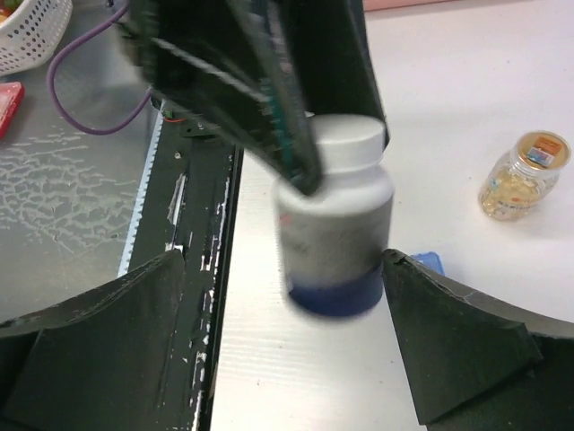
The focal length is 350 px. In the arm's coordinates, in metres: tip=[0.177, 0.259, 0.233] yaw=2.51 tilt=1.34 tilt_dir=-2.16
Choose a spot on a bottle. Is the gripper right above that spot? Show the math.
Bottle: at (334, 231)
Spot straight below the gripper: (282, 256)
Error right in the picture ≈ 0.023 m
Error up in the picture ≈ 0.002 m
Picture right, in the arm's axes = (cos(yaw), sin(yaw)) = (cos(2.51), sin(2.51)) = (-0.807, 0.590)
Picture up, in the arm's axes = (-sin(yaw), cos(yaw)) = (-0.590, -0.807)
Move = error right × picture right + error up × picture up = 0.023 × (-0.807, 0.590) + 0.002 × (-0.590, -0.807) = (-0.020, 0.012) m
New position = tip + move = (0.177, 0.259) + (-0.020, 0.012) = (0.157, 0.271) m
Distance to move = √((-0.020)² + 0.012²) = 0.023 m
Lined up (within 0.02 m)? 0.023 ≥ 0.02, so no
